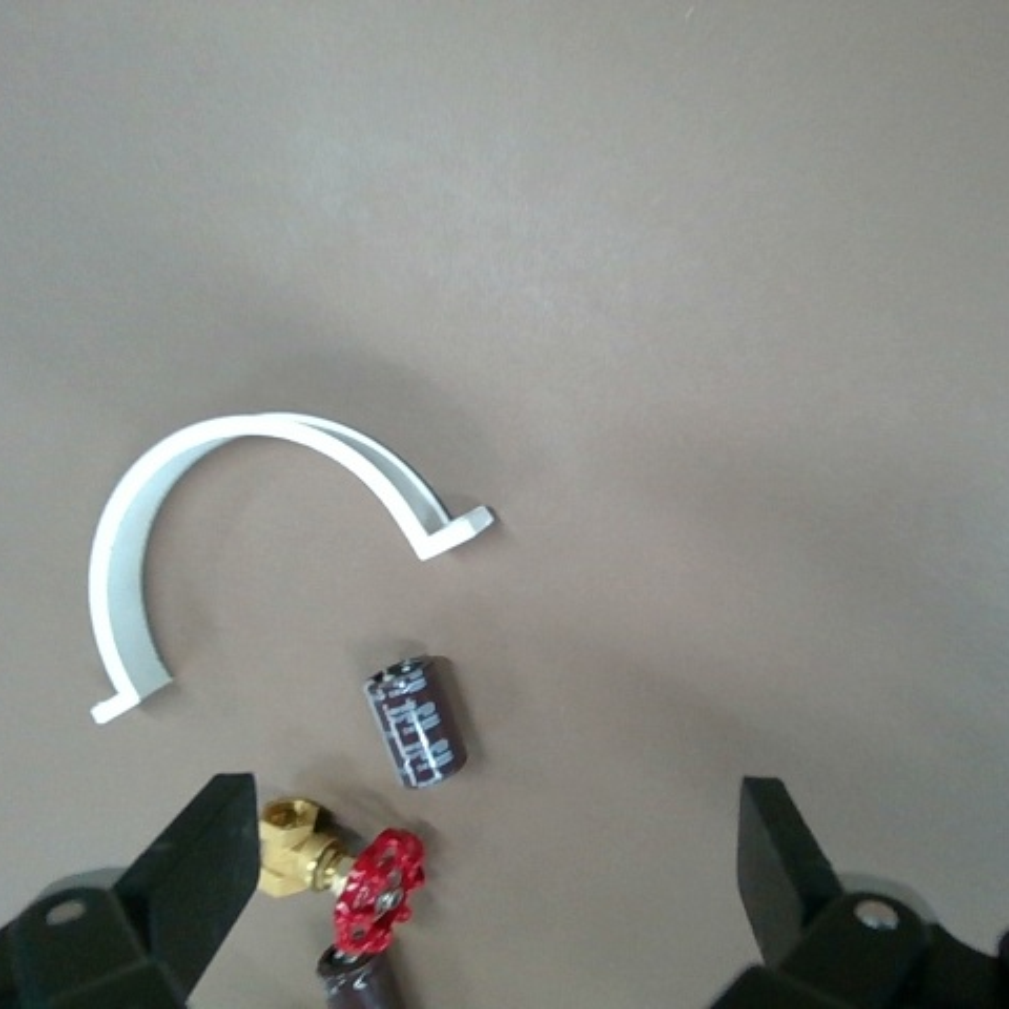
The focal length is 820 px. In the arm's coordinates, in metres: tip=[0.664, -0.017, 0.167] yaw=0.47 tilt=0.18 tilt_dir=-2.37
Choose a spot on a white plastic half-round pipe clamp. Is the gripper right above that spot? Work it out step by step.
White plastic half-round pipe clamp: pixel (118, 619)
Spot straight below the gripper: (594, 607)
Error right in the image ≈ -0.205 m
Error up in the image ≈ -0.006 m
Image right, in the arm's axes = (cos(yaw), sin(yaw)) = (cos(0.47), sin(0.47)) = (0.892, 0.453)
Image up, in the arm's axes = (-sin(yaw), cos(yaw)) = (-0.453, 0.892)
Move = error right × image right + error up × image up = -0.205 × (0.892, 0.453) + (-0.006) × (-0.453, 0.892) = (-0.180, -0.098) m
Goal = tip + move = (0.664, -0.017) + (-0.180, -0.098) = (0.484, -0.115) m
Length of the move = √((-0.180)² + (-0.098)²) = 0.205 m
Lined up (within 0.02 m)? 0.205 ≥ 0.02, so no
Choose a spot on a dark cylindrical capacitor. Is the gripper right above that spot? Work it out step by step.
Dark cylindrical capacitor: pixel (408, 703)
Spot straight below the gripper: (594, 607)
Error right in the image ≈ -0.073 m
Error up in the image ≈ -0.036 m
Image right, in the arm's axes = (cos(yaw), sin(yaw)) = (cos(0.47), sin(0.47)) = (0.892, 0.453)
Image up, in the arm's axes = (-sin(yaw), cos(yaw)) = (-0.453, 0.892)
Move = error right × image right + error up × image up = -0.073 × (0.892, 0.453) + (-0.036) × (-0.453, 0.892) = (-0.049, -0.065) m
Goal = tip + move = (0.664, -0.017) + (-0.049, -0.065) = (0.615, -0.082) m
Length of the move = √((-0.049)² + (-0.065)²) = 0.081 m
Lined up (within 0.02 m)? 0.081 ≥ 0.02, so no
